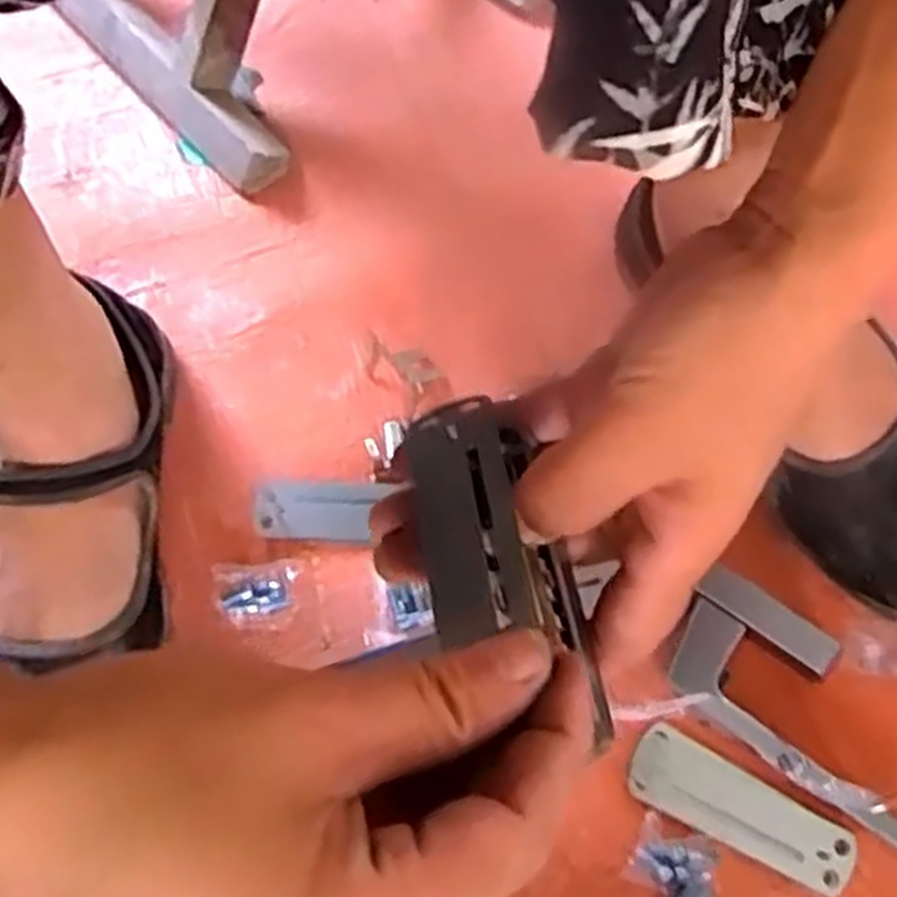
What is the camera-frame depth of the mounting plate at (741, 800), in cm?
40.4
